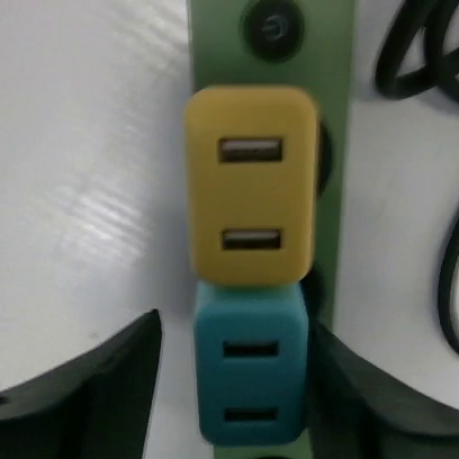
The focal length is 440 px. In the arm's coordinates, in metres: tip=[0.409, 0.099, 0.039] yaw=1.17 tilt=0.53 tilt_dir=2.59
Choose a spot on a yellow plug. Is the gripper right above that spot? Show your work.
Yellow plug: at (252, 135)
Going straight down, the gripper lands at: (231, 325)
Offset right in the picture ≈ 0.002 m
Offset up in the picture ≈ 0.064 m
Picture right, in the arm's axes = (cos(yaw), sin(yaw)) = (cos(1.17), sin(1.17)) = (0.390, 0.921)
Picture up, in the arm's axes = (-sin(yaw), cos(yaw)) = (-0.921, 0.390)
Move = offset right × picture right + offset up × picture up = 0.002 × (0.390, 0.921) + 0.064 × (-0.921, 0.390) = (-0.058, 0.027) m
Target = tip + move = (0.409, 0.099) + (-0.058, 0.027) = (0.351, 0.126) m
Length of the move = √((-0.058)² + 0.027²) = 0.064 m
Lined up (within 0.02 m)? 0.064 ≥ 0.02, so no
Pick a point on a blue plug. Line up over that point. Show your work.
Blue plug: at (249, 331)
Going straight down, the gripper lands at: (231, 325)
Offset right in the picture ≈ 0.002 m
Offset up in the picture ≈ 0.023 m
Picture right, in the arm's axes = (cos(yaw), sin(yaw)) = (cos(1.17), sin(1.17)) = (0.390, 0.921)
Picture up, in the arm's axes = (-sin(yaw), cos(yaw)) = (-0.921, 0.390)
Move = offset right × picture right + offset up × picture up = 0.002 × (0.390, 0.921) + 0.023 × (-0.921, 0.390) = (-0.020, 0.011) m
Target = tip + move = (0.409, 0.099) + (-0.020, 0.011) = (0.389, 0.110) m
Length of the move = √((-0.020)² + 0.011²) = 0.023 m
Already lined up (within 0.02 m)? 0.023 ≥ 0.02, so no
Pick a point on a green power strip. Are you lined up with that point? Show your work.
Green power strip: at (320, 68)
Going straight down, the gripper lands at: (231, 325)
Offset right in the picture ≈ 0.025 m
Offset up in the picture ≈ 0.080 m
Picture right, in the arm's axes = (cos(yaw), sin(yaw)) = (cos(1.17), sin(1.17)) = (0.390, 0.921)
Picture up, in the arm's axes = (-sin(yaw), cos(yaw)) = (-0.921, 0.390)
Move = offset right × picture right + offset up × picture up = 0.025 × (0.390, 0.921) + 0.080 × (-0.921, 0.390) = (-0.064, 0.054) m
Target = tip + move = (0.409, 0.099) + (-0.064, 0.054) = (0.345, 0.153) m
Length of the move = √((-0.064)² + 0.054²) = 0.084 m
Lined up (within 0.02 m)? 0.084 ≥ 0.02, so no
